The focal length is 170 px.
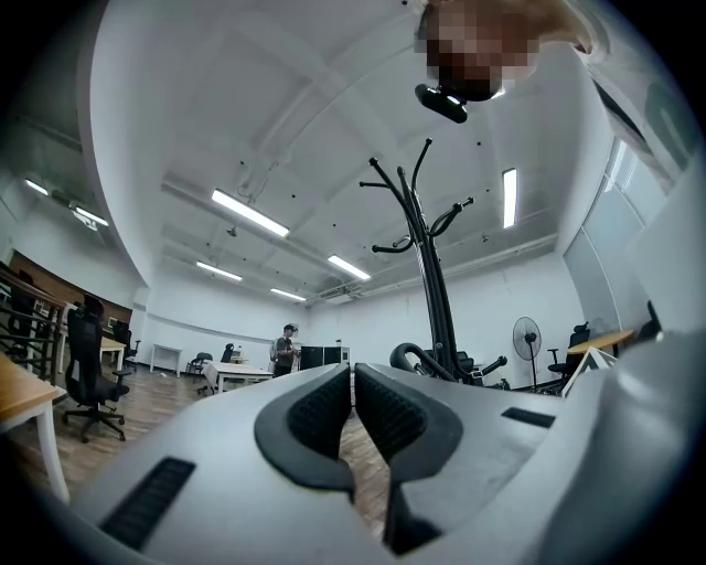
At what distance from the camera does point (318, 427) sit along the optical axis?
0.223ft

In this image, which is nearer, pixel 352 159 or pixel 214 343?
pixel 352 159

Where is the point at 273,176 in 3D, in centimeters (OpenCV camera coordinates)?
(-138.4, -184.3, 243.4)

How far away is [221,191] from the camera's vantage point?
5.471 ft

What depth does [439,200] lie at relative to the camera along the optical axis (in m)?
3.004

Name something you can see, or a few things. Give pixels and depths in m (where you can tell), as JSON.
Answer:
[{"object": "person", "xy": [285, 350]}, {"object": "coat rack", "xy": [425, 275], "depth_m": 0.373}]

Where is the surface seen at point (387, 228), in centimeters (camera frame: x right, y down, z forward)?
(81.7, -126.1, 378.1)

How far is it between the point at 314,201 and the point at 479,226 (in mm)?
3986

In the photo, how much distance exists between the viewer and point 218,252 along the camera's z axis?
12.304 ft

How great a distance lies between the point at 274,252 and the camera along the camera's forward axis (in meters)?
4.143

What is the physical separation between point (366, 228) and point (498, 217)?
3.321 m

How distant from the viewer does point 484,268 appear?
11.602ft

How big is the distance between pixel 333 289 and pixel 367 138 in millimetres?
4338

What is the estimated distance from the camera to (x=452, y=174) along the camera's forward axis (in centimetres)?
246.7

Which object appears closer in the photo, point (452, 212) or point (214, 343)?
point (452, 212)

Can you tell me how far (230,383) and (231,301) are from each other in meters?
2.904

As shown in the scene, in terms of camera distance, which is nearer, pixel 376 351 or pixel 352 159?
pixel 352 159

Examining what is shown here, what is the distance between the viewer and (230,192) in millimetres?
2441
